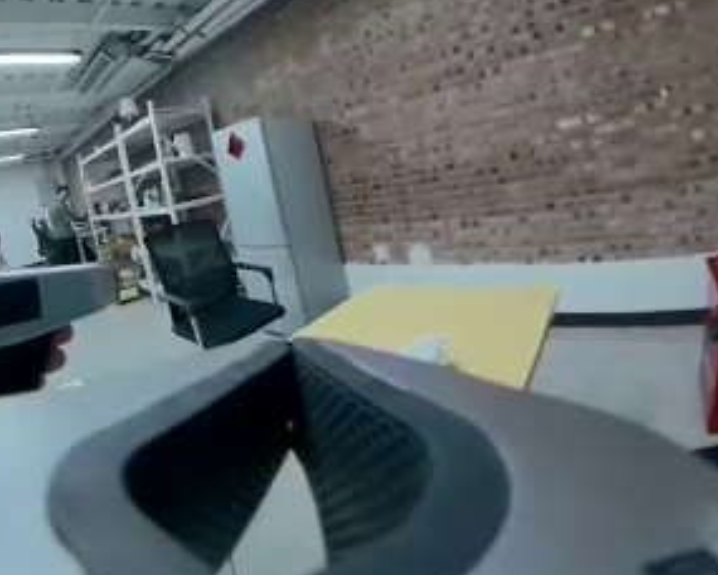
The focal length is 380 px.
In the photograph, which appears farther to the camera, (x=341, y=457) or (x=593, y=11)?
(x=593, y=11)

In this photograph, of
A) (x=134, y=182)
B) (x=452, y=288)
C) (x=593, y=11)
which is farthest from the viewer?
(x=134, y=182)

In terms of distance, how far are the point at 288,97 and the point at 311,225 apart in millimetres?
1011

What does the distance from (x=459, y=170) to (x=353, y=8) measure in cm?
122.6

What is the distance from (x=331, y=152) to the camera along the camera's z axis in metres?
2.52

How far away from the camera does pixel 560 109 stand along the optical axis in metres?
1.65

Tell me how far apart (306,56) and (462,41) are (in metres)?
1.15

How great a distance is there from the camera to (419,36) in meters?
1.83

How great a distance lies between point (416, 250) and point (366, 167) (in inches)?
24.82

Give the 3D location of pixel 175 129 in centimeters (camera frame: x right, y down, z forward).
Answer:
(-183.9, -148.5, 324.7)

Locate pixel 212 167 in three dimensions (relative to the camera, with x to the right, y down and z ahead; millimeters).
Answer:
(-1364, -1063, 3238)

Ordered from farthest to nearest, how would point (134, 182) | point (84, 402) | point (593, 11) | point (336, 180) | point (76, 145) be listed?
point (76, 145) → point (134, 182) → point (336, 180) → point (84, 402) → point (593, 11)

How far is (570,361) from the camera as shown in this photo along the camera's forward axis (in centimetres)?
184.2

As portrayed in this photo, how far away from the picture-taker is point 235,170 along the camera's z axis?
2.26m

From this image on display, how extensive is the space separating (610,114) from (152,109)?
10.288ft

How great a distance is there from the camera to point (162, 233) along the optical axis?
6.335ft

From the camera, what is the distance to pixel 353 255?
109.46 inches

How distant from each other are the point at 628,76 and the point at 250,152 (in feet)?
6.84

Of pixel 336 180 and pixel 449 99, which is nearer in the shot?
pixel 449 99

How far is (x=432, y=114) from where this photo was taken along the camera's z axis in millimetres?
2016

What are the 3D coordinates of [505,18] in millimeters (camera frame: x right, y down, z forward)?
(807, -1281, 1559)

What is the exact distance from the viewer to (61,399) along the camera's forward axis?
181.8cm

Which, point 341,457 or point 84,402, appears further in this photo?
point 84,402
